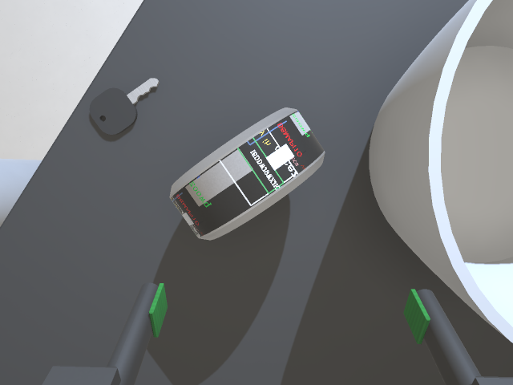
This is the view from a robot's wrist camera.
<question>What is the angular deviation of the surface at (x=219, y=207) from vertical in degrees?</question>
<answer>65°</answer>
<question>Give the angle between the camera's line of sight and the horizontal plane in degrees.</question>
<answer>86°</answer>
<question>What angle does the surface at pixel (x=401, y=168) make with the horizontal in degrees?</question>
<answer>82°</answer>
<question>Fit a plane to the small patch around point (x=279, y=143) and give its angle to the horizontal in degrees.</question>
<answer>28°</answer>
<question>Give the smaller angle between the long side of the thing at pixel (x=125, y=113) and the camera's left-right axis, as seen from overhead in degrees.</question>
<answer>35°</answer>
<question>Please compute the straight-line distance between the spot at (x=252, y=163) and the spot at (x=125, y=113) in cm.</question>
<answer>12 cm</answer>
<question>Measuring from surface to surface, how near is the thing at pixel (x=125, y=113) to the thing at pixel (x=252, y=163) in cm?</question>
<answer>6 cm</answer>
